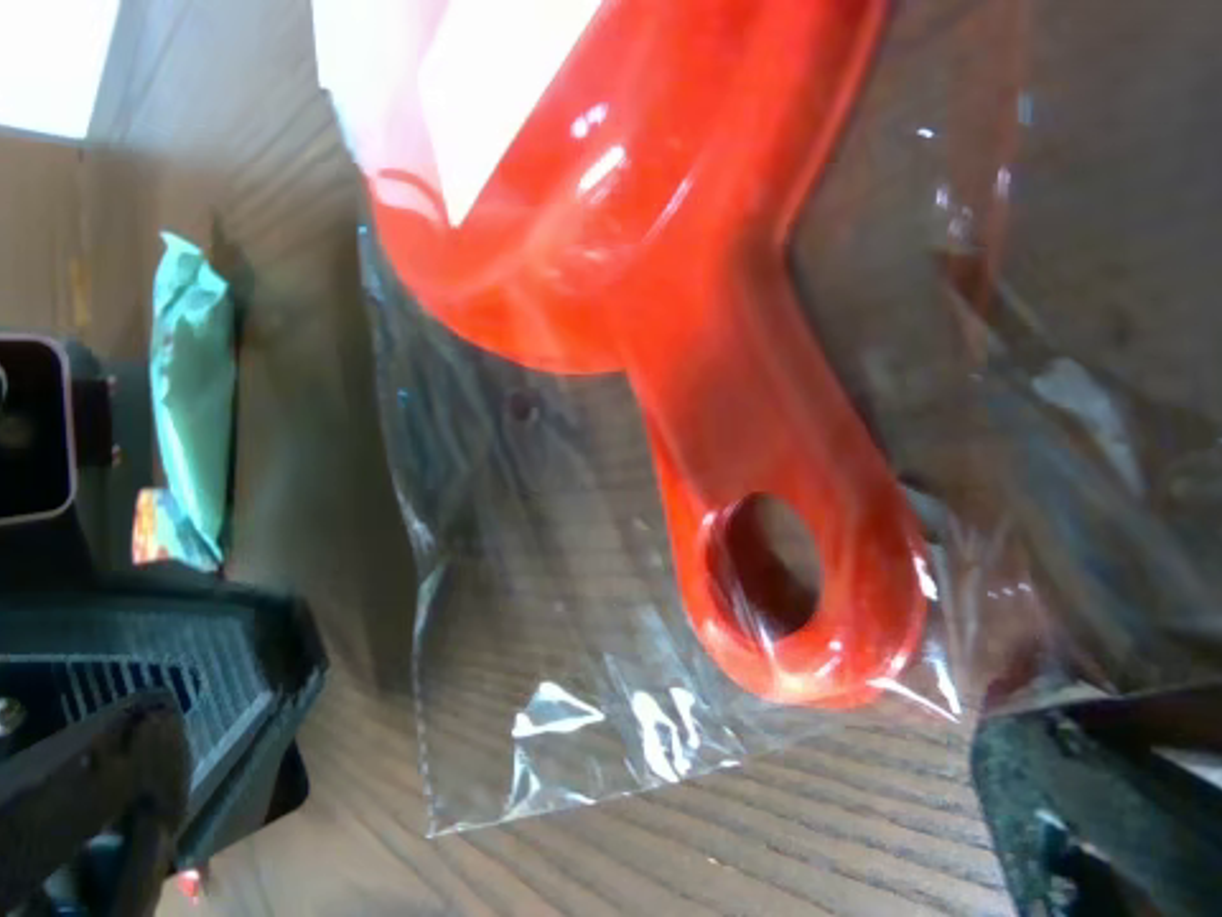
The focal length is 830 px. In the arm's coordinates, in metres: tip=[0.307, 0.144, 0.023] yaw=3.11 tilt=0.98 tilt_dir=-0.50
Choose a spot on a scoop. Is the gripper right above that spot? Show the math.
Scoop: at (594, 136)
Where the gripper would land: (778, 697)
Offset right in the image ≈ -0.027 m
Offset up in the image ≈ 0.082 m
Image right, in the arm's axes = (cos(yaw), sin(yaw)) = (cos(3.11), sin(3.11)) = (-1.000, 0.032)
Image up, in the arm's axes = (-sin(yaw), cos(yaw)) = (-0.032, -1.000)
Move = offset right × image right + offset up × image up = -0.027 × (-1.000, 0.032) + 0.082 × (-0.032, -1.000) = (0.024, -0.083) m
Target = tip + move = (0.307, 0.144) + (0.024, -0.083) = (0.331, 0.061) m
Distance to move = √(0.024² + (-0.083)²) = 0.086 m
Lined up (within 0.02 m)? 0.086 ≥ 0.02, so no
